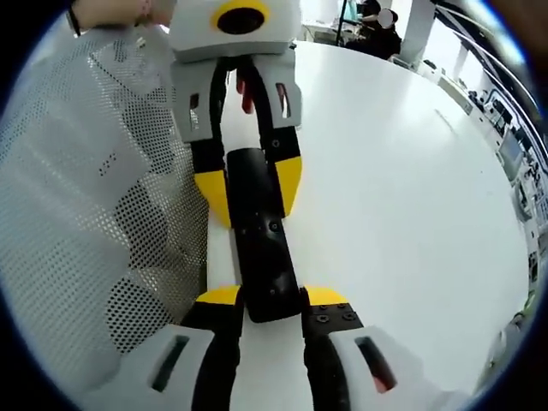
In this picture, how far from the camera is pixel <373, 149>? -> 198 mm
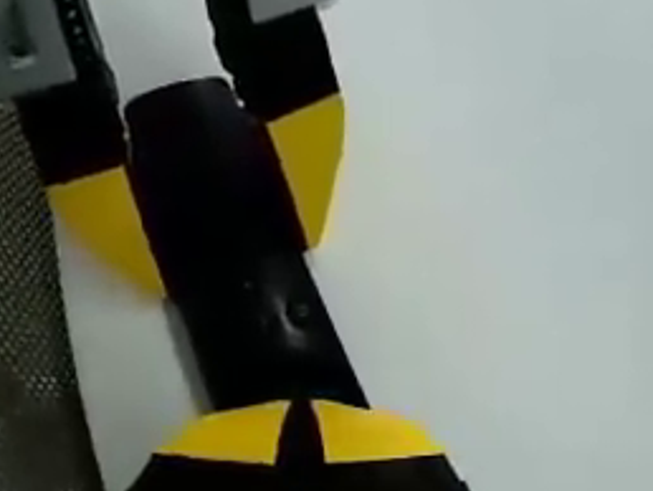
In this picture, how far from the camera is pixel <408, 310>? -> 159 mm
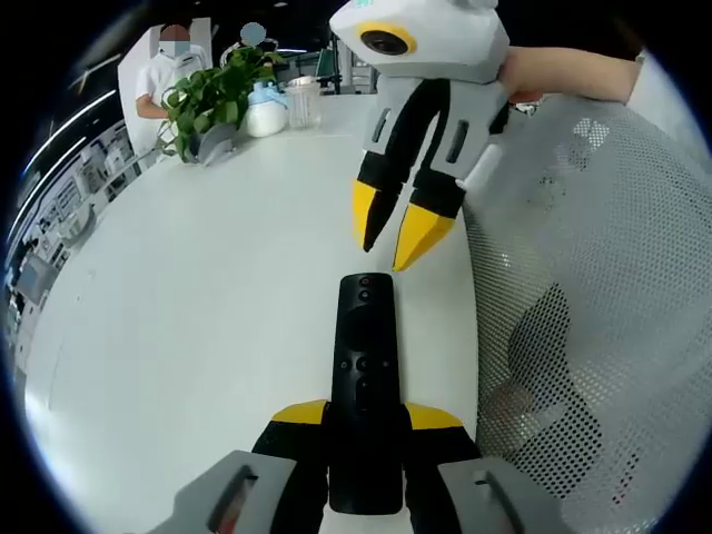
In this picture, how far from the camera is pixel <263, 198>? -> 265 mm
